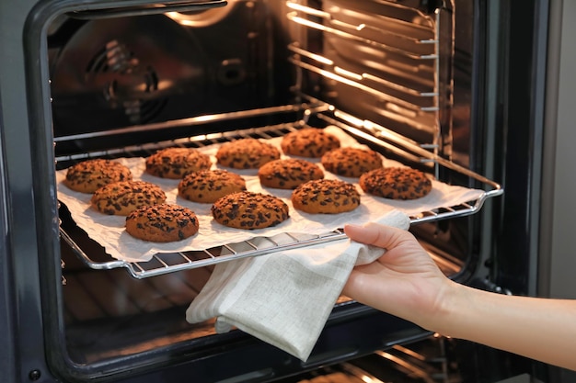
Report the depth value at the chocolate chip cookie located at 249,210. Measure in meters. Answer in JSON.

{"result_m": 1.4}

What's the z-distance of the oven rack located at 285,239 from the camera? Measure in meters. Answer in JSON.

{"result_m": 1.4}

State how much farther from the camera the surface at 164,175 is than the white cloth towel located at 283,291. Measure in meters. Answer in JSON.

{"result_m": 0.3}

